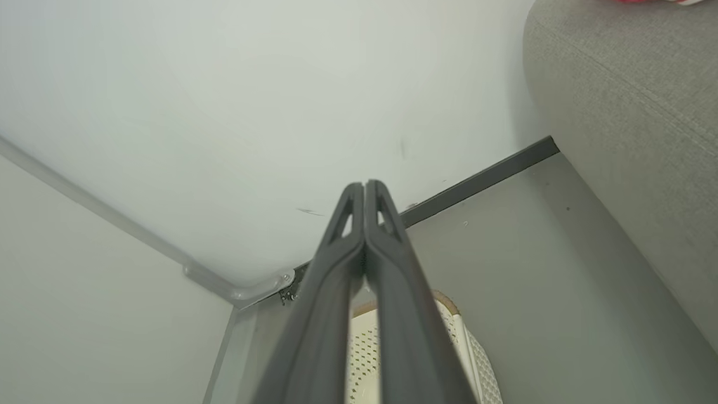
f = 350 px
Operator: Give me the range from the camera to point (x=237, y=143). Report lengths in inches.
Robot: about 25.7 in
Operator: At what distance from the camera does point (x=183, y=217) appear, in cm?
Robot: about 78.8 cm
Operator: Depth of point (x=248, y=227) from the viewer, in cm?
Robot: about 81.2 cm
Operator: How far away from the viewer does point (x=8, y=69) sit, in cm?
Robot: about 53.8 cm
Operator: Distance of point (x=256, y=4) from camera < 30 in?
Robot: yes
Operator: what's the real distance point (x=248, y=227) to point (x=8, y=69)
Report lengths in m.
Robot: about 0.523 m
